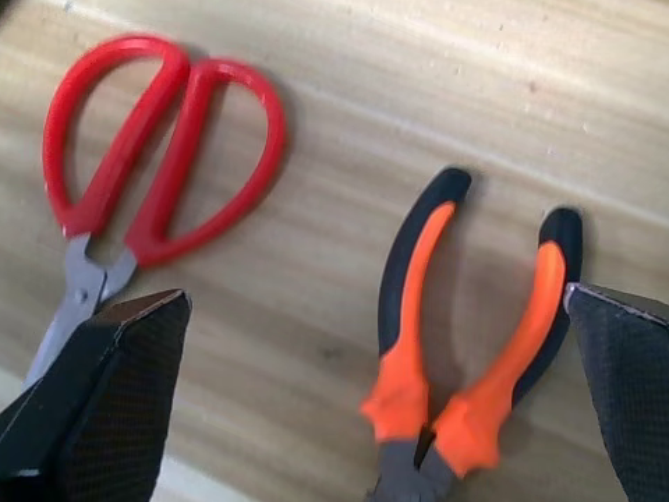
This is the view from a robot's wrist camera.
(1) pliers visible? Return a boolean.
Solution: true
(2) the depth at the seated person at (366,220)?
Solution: can't see any seated person
